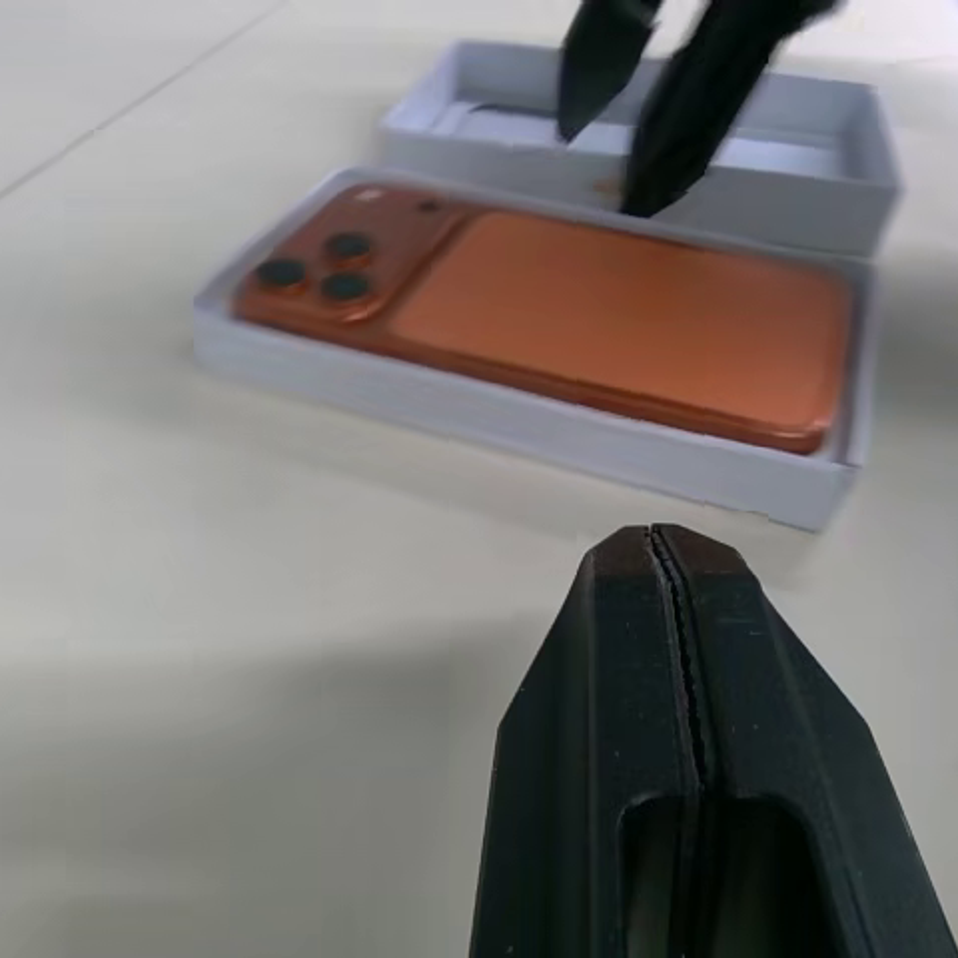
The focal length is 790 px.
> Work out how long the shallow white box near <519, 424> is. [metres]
0.171 m
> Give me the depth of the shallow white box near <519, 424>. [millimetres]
187 mm
